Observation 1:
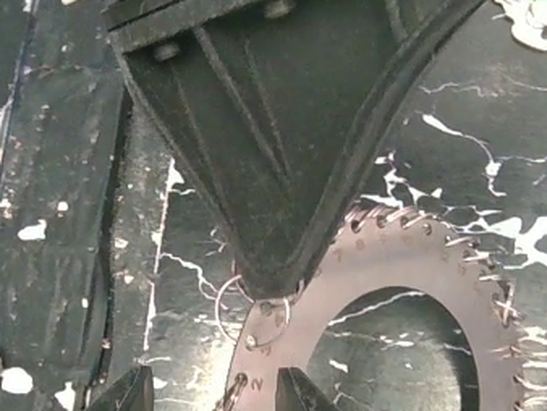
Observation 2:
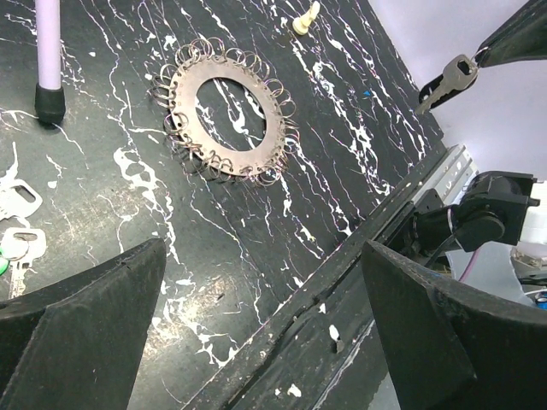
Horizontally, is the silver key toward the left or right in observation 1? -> Right.
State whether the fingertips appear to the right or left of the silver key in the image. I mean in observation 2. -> Right.
